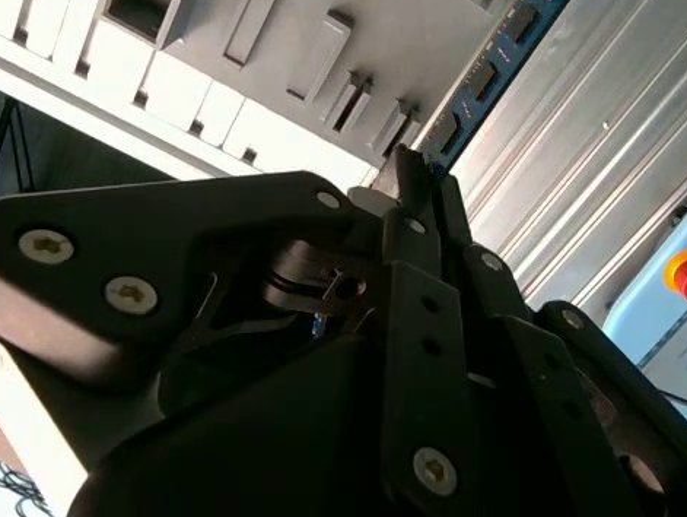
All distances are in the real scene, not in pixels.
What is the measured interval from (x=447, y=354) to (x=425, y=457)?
2.1 centimetres

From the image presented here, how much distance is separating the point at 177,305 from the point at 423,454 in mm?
36

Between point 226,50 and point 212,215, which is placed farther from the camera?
point 226,50

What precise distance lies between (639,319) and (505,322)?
0.365m

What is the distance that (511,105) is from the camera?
0.372 meters

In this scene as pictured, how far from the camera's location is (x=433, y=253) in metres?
0.119

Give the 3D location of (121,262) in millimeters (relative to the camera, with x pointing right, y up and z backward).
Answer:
(-30, 0, -79)

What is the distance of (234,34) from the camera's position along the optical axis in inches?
13.46

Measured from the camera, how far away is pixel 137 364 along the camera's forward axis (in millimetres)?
72

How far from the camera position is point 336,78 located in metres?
0.363

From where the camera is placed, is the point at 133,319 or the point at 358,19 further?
the point at 358,19

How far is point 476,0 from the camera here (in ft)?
1.029

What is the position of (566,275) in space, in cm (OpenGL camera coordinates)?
(17.4, -1.3, -44.2)

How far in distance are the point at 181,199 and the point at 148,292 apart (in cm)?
2.4

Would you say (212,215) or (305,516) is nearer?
(305,516)

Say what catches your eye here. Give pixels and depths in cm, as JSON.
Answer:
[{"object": "stick", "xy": [518, 21], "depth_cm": 14.5}]

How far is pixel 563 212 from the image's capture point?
0.413 meters

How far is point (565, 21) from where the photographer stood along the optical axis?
0.341 metres
